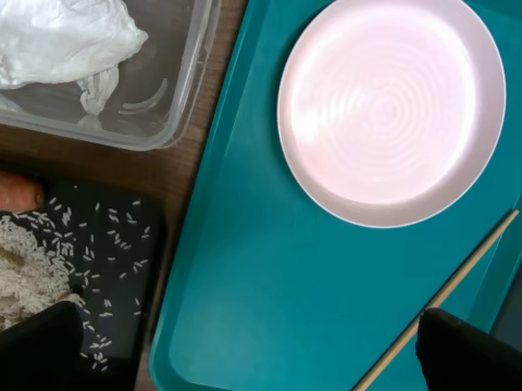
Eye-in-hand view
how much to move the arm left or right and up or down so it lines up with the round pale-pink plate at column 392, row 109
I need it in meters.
0.116 m to the right, 0.010 m up.
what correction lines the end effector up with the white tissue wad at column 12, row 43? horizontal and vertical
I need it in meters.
0.148 m to the left, 0.062 m up.
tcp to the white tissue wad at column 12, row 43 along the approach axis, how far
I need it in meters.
0.166 m.
